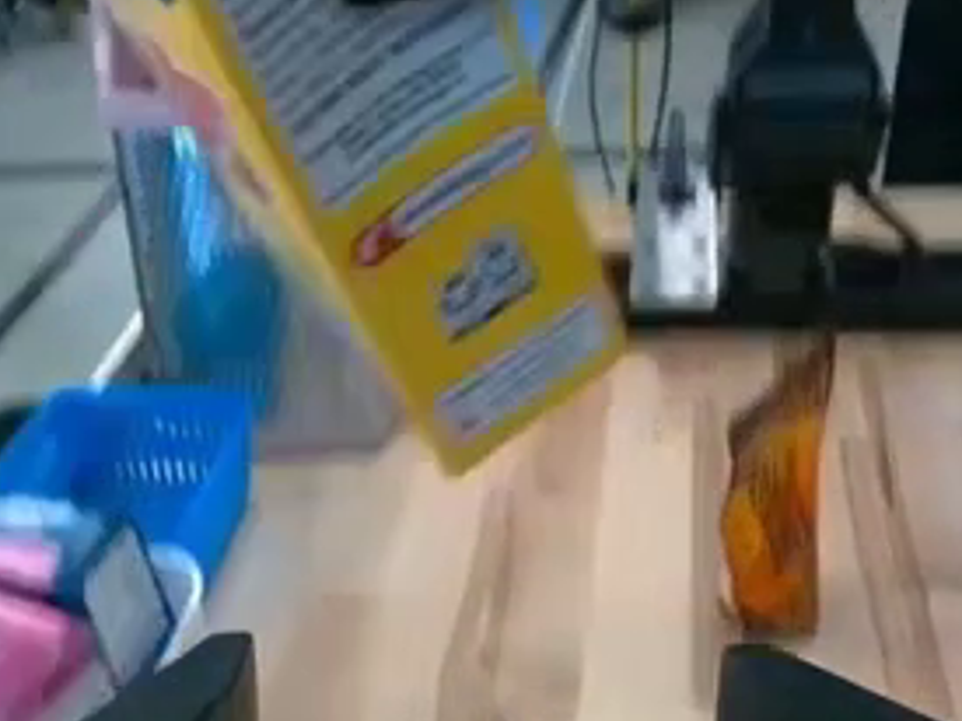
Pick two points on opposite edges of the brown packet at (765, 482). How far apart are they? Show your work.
Real size ≈ 3.6 cm
Opposite edges: (727, 480), (815, 486)
Apparent size = √((815 - 727)² + (486 - 480)²) = 88 px
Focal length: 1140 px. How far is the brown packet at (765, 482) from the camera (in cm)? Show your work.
Distance = focal length × real size / apparent size = 1140 × 3.6 / 88 = 46.6 cm
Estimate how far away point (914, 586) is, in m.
0.490
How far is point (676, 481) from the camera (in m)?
0.563
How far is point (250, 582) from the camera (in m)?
0.541
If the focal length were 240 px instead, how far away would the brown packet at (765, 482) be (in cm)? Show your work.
Distance = focal length × real size / apparent size = 240 × 3.6 / 88 = 9.8 cm
